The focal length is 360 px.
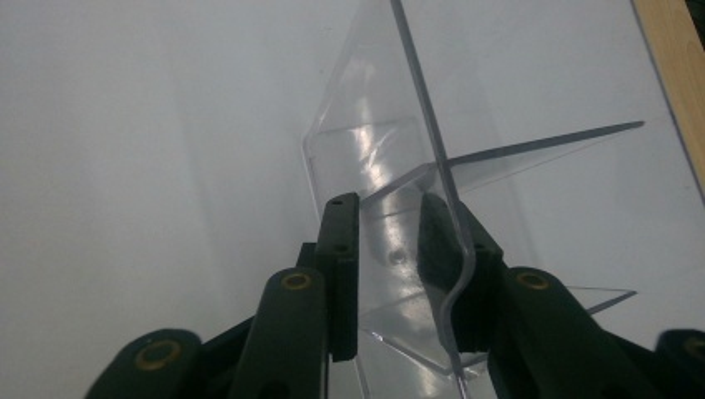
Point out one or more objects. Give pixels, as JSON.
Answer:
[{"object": "clear box", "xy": [374, 158]}]

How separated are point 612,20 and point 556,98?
89mm

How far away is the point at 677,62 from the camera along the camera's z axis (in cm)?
28.4

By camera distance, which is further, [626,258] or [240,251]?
[626,258]

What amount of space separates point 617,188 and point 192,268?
9.52 inches

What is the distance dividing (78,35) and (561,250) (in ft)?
0.82

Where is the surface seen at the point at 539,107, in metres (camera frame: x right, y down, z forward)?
(0.111, -0.055, 0.214)

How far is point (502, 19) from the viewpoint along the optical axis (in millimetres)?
218

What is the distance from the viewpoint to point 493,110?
0.663 ft

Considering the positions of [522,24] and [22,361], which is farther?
[522,24]

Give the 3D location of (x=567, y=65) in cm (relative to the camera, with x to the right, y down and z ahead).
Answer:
(13.7, -8.5, 22.7)

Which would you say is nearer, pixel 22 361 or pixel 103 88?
pixel 22 361

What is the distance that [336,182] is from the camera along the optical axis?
0.522 ft

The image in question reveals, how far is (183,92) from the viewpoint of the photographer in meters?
0.15

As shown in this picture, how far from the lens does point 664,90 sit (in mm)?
251

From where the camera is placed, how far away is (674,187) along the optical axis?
23.6 centimetres

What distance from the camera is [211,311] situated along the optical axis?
14.0 centimetres

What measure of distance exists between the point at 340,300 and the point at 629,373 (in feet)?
0.15
